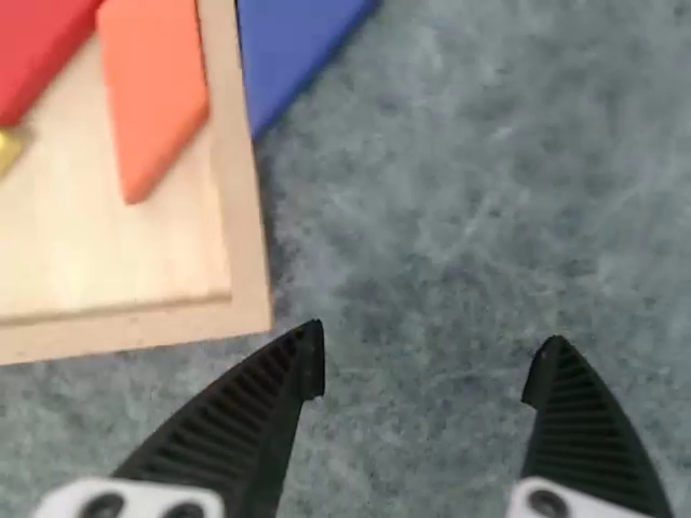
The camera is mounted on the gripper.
1. How far is pixel x=178, y=406 from pixel x=407, y=31?
A. 18.4 inches
B. 5.2 inches
C. 9.8 inches
B.
2. What's the as-the-crow-flies distance from pixel x=241, y=345 to pixel x=653, y=308?
A. 9.6 inches
B. 5.2 inches
B.
3. What's the distance to pixel x=241, y=345 from the camera position?
A. 3.1 inches
B. 5.8 inches
B.
4. Estimate depth: pixel x=417, y=219.
A. 2.2 inches
B. 3.6 inches
C. 9.8 inches
D. 5.9 inches
D.
5. How far off is pixel x=66, y=419 from whoever took this picture?
A. 5.6 inches
B. 14.3 inches
C. 9.0 inches
D. 3.5 inches
A.
6. Camera distance of pixel x=407, y=31?
A. 11.4 inches
B. 5.8 inches
B.
7. Which is nearest the camera out of pixel x=625, y=428 and pixel x=178, y=406?
A. pixel x=178, y=406
B. pixel x=625, y=428
B.
